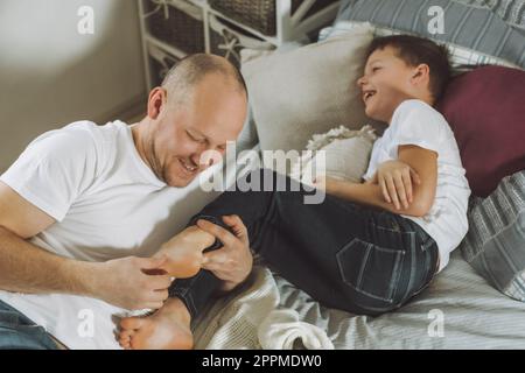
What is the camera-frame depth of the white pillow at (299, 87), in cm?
146.3
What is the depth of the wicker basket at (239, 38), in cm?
182.9
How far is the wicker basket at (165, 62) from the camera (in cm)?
205.7
